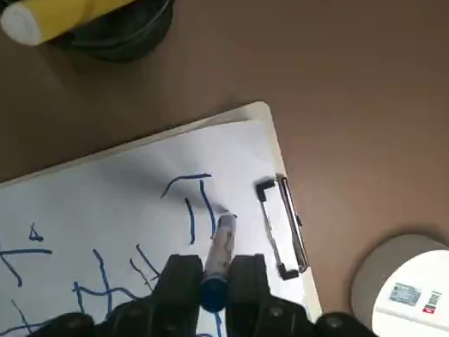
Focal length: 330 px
deeper object, the clip at (276, 227) vs the yellow marker at (82, 2) = clip
object width the clip at (276, 227) (mm) = 30
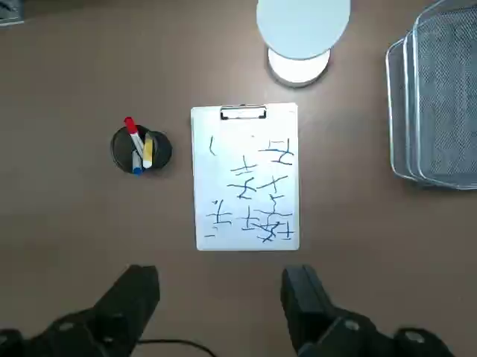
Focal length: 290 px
deeper object, the blue pen at (137, 166) vs the white desk lamp at (302, 37) = blue pen
object width the paper at (247, 179) (mm) = 220
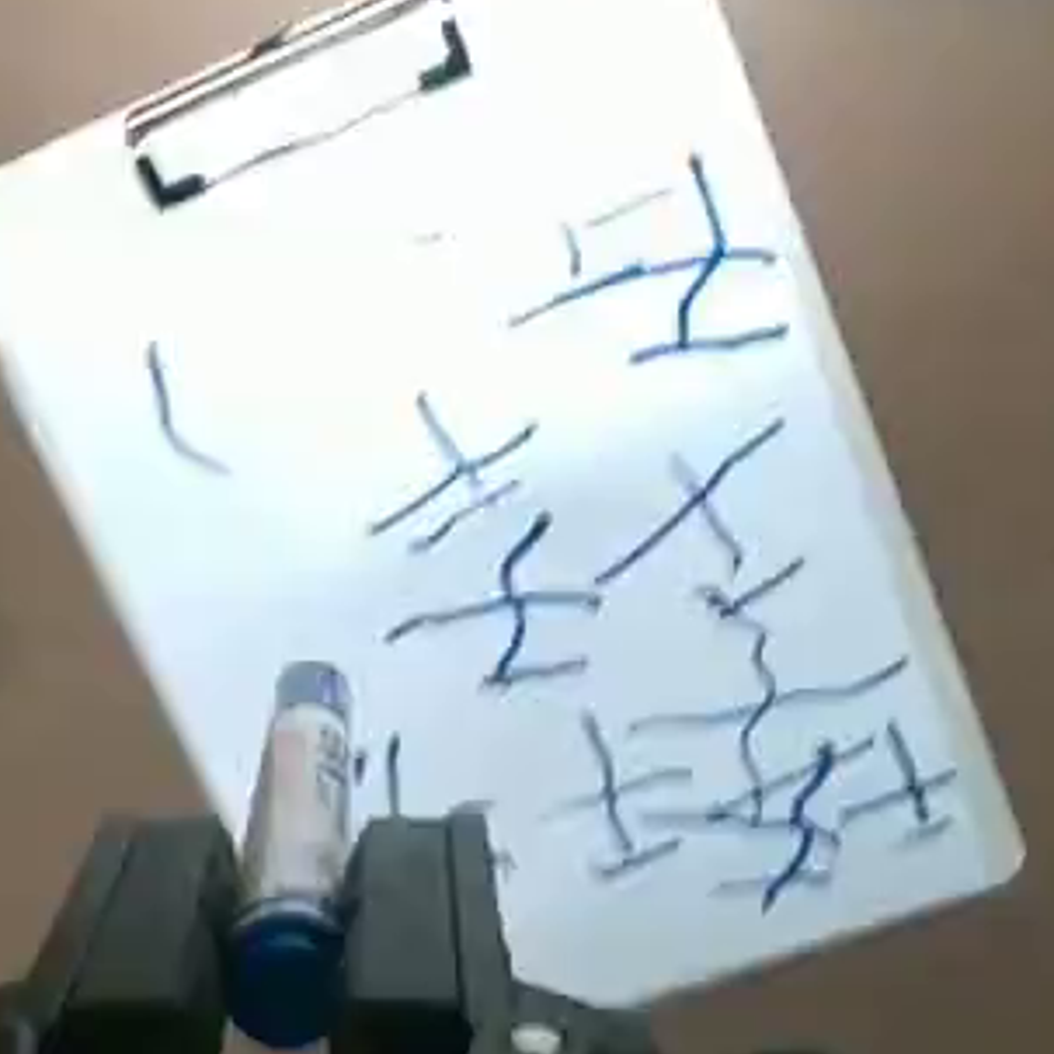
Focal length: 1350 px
deeper object, the pen at (293, 836) vs the paper at (478, 419) = paper
